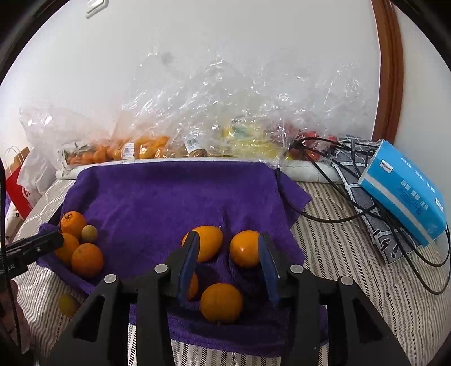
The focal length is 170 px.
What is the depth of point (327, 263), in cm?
14.9
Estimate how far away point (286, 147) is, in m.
0.221
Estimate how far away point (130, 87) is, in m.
0.308
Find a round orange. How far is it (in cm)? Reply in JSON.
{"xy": [244, 248], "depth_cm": 13.8}
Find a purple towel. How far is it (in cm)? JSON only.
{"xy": [158, 202], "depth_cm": 22.8}
